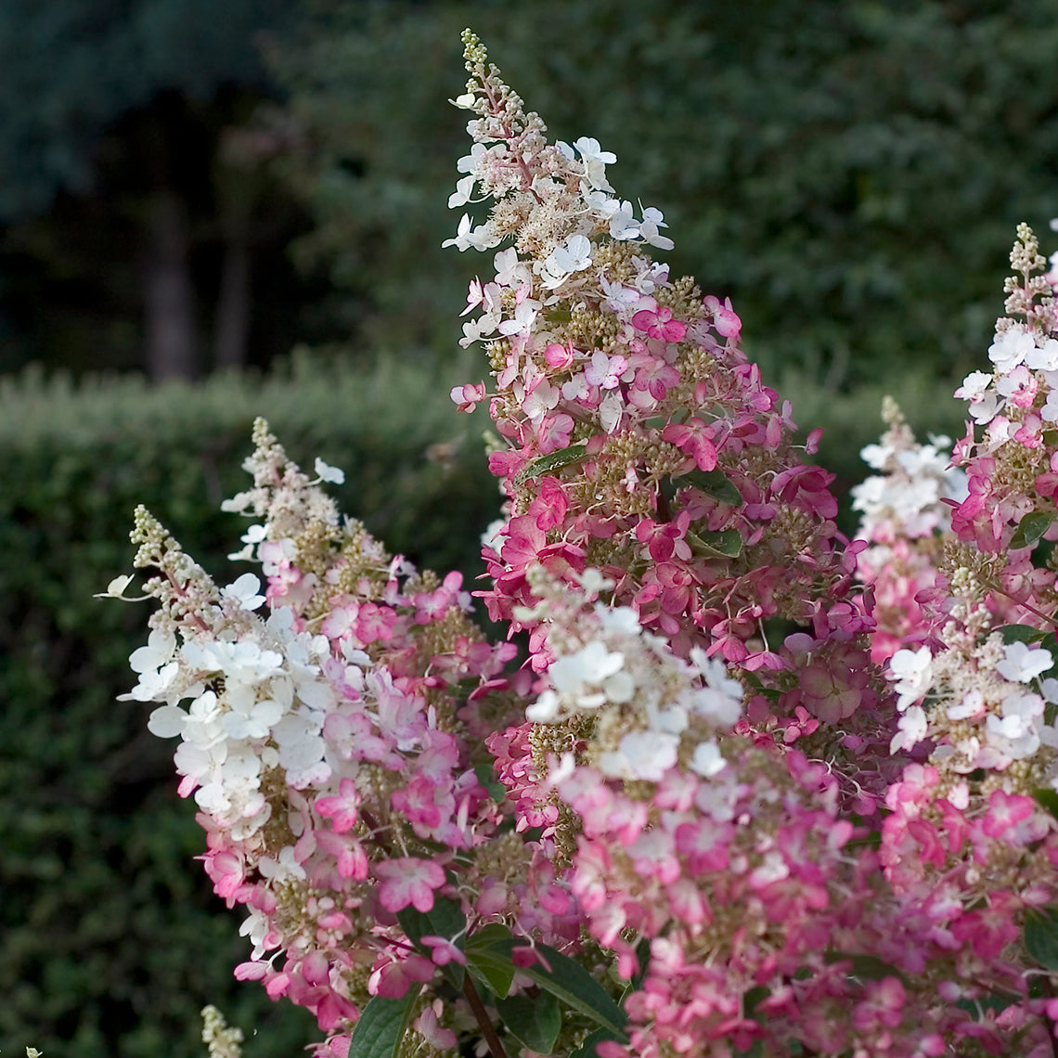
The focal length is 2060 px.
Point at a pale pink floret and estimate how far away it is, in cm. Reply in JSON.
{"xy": [408, 883], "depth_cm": 76.4}
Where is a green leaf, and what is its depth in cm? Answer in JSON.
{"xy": [571, 985], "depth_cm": 78.2}
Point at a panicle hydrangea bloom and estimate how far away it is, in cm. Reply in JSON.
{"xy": [649, 432], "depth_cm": 87.1}
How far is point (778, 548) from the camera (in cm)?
88.4
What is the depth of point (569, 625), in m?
0.702
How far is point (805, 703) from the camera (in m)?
0.877
